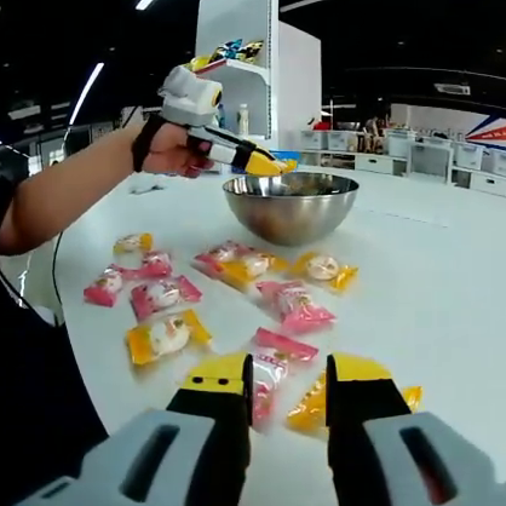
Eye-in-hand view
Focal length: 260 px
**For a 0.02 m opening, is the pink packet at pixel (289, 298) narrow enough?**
no

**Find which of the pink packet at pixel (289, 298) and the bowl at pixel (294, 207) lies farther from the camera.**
bowl

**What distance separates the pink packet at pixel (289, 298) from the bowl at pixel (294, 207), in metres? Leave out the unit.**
0.111

